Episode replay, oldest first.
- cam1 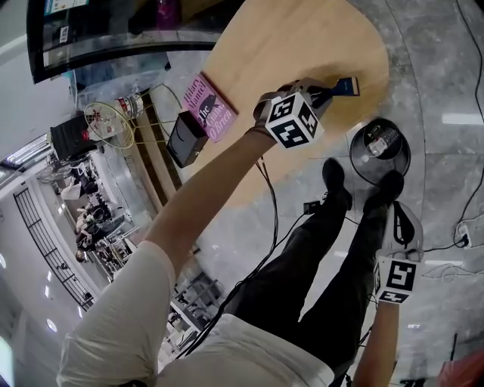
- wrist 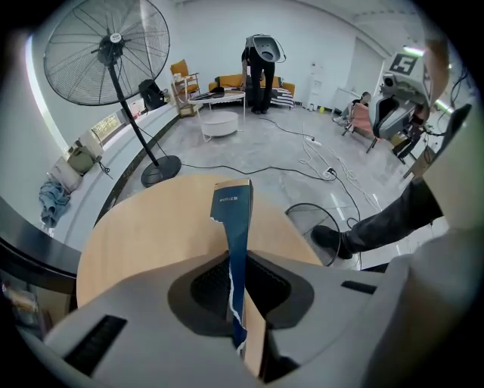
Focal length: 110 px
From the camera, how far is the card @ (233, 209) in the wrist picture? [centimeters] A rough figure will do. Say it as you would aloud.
Twelve centimetres
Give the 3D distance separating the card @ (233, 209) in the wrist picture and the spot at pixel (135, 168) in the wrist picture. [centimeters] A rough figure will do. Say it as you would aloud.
One hundred forty-nine centimetres
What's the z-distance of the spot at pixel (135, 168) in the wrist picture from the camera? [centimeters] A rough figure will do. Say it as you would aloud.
One hundred one centimetres
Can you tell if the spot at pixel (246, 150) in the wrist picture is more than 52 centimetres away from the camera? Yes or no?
Yes
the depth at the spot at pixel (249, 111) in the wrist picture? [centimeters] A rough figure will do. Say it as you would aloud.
One hundred eighty-seven centimetres
